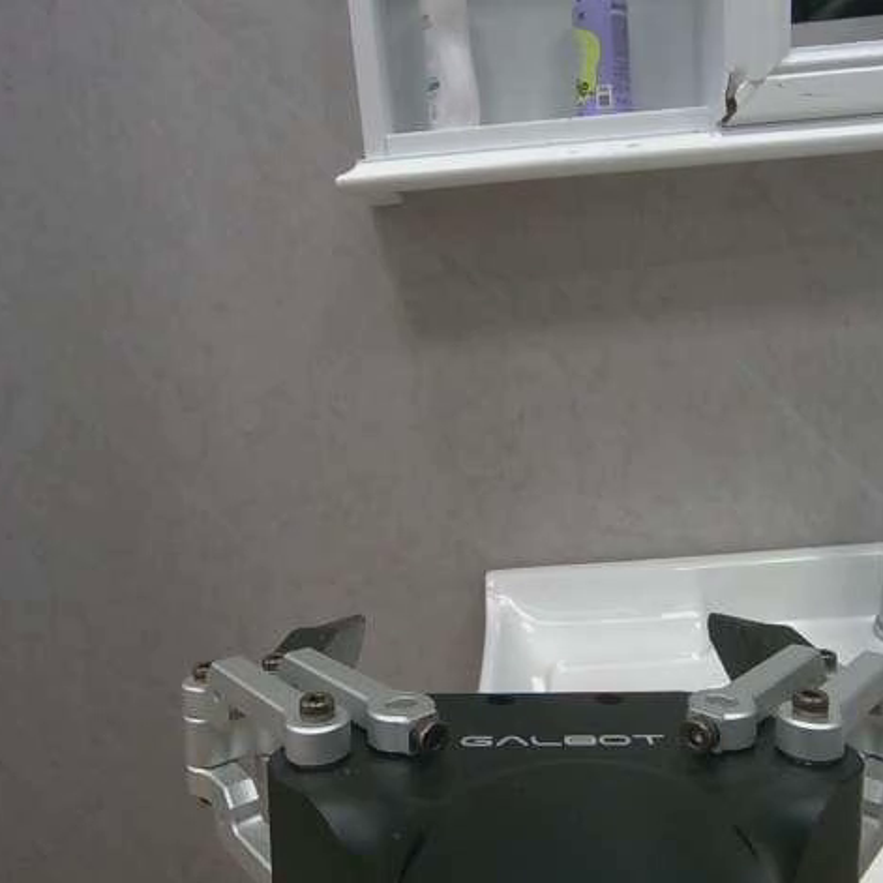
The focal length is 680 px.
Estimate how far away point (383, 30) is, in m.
0.53
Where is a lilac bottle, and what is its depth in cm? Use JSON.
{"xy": [595, 75], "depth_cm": 53.1}
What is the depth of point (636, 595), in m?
0.67
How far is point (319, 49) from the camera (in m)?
0.58
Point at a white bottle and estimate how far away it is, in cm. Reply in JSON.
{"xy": [452, 94], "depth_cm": 53.2}
